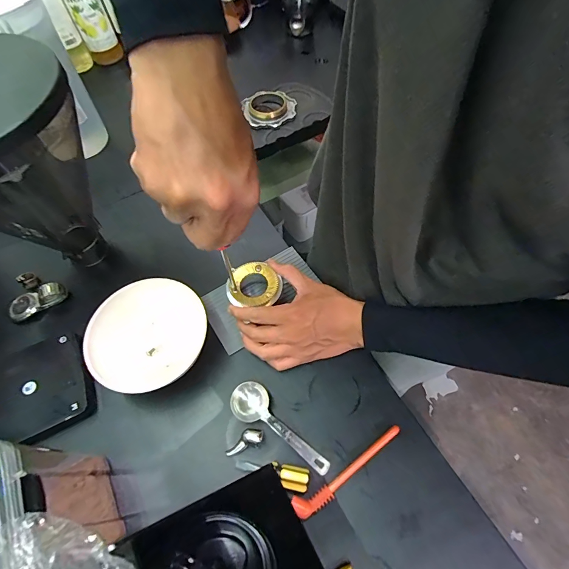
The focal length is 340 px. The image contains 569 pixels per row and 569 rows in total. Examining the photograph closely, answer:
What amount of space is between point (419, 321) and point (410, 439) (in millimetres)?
140

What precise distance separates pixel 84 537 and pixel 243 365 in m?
0.266

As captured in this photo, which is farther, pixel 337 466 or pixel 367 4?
pixel 337 466

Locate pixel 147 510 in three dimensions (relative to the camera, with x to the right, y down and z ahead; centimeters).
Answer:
(-14.6, 24.0, 36.0)

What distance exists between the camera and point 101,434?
0.401m

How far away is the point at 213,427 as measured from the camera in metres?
0.403

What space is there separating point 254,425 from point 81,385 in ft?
0.723

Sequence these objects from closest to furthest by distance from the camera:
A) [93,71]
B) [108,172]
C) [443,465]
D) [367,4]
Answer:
[367,4] → [443,465] → [108,172] → [93,71]

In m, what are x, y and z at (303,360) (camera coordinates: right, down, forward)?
(0.023, 0.096, 0.424)

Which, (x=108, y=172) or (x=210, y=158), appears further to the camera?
(x=108, y=172)

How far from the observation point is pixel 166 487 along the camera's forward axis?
1.204 feet

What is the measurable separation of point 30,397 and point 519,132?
52.7cm

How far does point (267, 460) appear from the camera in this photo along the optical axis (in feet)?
1.240

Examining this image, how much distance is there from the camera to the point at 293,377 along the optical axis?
1.409 ft

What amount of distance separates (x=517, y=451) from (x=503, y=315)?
3.811 ft

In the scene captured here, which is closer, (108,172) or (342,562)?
(342,562)

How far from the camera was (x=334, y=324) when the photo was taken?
1.329 ft

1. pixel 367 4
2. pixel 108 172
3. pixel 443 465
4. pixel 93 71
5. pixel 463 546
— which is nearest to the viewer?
pixel 367 4

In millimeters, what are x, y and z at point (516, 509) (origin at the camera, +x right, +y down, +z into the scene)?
(755, 733, 1103)

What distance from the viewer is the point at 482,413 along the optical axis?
1.247m

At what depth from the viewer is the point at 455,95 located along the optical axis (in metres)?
0.182

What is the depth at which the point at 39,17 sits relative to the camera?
46.7cm

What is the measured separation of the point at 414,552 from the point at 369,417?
0.131 m
